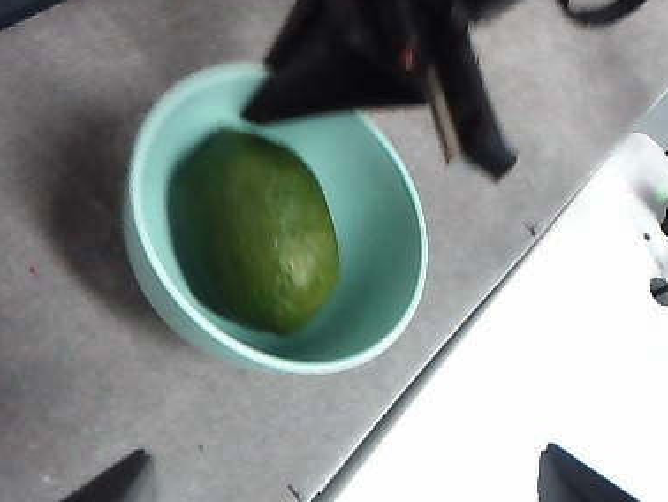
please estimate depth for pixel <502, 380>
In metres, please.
0.417 metres.
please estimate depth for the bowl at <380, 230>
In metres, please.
0.354 metres.
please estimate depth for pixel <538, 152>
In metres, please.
0.496 metres.
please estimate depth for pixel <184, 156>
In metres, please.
0.325 metres.
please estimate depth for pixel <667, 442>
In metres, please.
0.457 metres.
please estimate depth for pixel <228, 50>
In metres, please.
0.408 metres.
